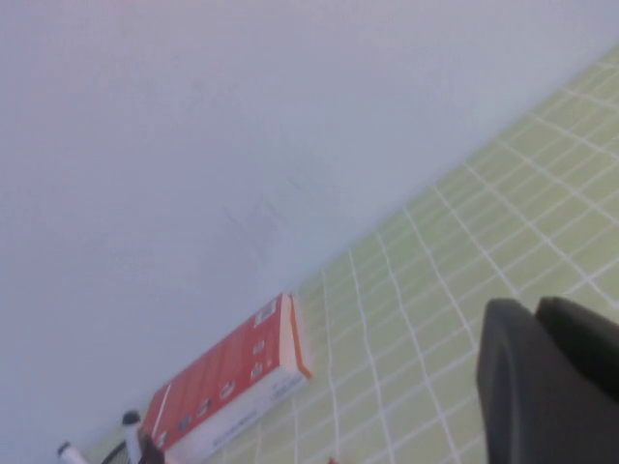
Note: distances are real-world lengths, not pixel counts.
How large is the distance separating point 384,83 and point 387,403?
0.392m

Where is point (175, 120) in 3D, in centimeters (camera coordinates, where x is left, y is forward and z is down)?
(15.3, 70.9, -14.3)

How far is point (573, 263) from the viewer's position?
17.82 inches

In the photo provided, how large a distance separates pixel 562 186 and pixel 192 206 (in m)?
0.434

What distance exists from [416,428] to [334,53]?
44.1 centimetres

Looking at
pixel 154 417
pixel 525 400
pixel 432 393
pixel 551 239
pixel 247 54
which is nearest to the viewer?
pixel 525 400

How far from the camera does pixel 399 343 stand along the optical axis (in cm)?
53.5

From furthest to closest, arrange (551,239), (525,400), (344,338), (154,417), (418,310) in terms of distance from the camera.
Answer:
(154,417) > (344,338) > (418,310) > (551,239) > (525,400)

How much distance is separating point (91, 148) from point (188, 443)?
36.7 cm

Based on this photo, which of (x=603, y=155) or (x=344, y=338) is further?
(x=344, y=338)

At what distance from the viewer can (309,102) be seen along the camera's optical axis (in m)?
0.708

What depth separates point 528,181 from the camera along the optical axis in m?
0.595

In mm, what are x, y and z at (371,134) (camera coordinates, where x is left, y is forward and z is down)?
(-87, 728, -129)

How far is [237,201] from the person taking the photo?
753 millimetres

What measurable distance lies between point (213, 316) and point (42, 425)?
1.060 feet

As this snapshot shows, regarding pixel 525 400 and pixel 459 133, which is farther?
pixel 459 133

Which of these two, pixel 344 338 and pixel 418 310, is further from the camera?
pixel 344 338

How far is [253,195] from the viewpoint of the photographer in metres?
0.751

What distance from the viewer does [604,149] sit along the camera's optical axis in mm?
544

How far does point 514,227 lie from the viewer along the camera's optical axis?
54.8 cm

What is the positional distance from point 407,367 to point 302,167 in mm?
326

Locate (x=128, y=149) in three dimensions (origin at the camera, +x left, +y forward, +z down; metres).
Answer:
(0.213, 0.720, -0.110)

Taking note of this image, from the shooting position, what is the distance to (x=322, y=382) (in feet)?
1.900
